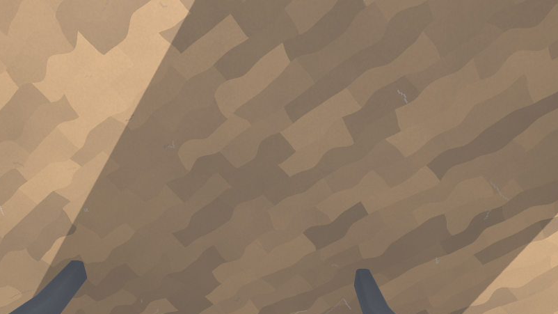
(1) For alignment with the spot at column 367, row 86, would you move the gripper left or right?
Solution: right
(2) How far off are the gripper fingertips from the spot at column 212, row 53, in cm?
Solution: 8.2
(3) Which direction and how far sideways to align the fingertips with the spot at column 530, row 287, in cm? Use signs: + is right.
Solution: 13.3
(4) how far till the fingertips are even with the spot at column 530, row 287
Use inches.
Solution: 0.5
